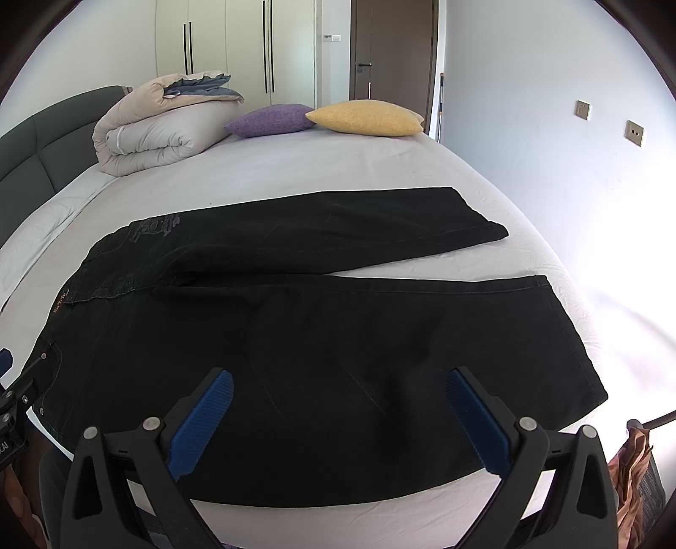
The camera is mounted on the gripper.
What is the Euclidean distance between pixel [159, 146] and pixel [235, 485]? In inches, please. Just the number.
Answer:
52.2
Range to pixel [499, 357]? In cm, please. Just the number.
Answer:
22.1
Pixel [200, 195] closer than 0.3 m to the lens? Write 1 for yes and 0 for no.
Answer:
0
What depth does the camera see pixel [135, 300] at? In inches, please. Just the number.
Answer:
10.6
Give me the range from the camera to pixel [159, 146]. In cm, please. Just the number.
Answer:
84.9
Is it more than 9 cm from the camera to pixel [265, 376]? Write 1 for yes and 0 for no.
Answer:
1
